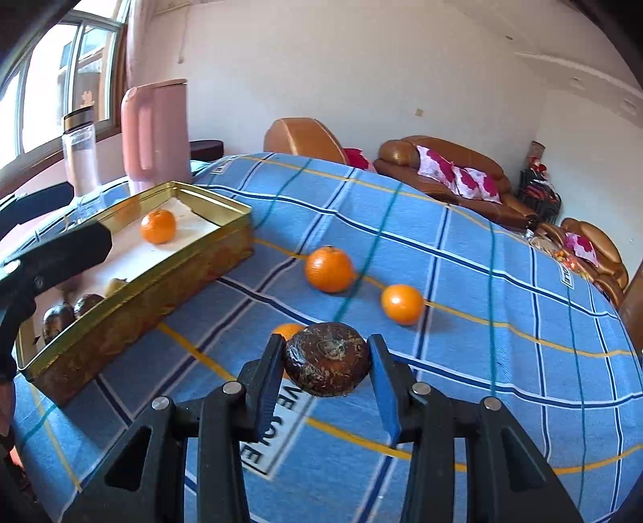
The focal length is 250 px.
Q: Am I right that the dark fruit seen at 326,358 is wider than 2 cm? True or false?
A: True.
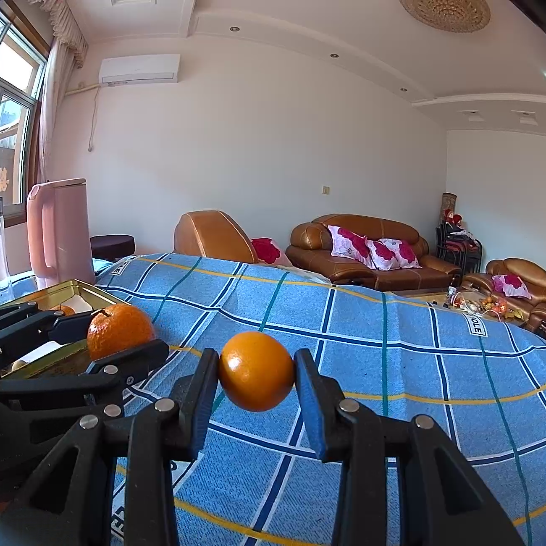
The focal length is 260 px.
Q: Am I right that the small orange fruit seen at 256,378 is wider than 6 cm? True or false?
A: False.
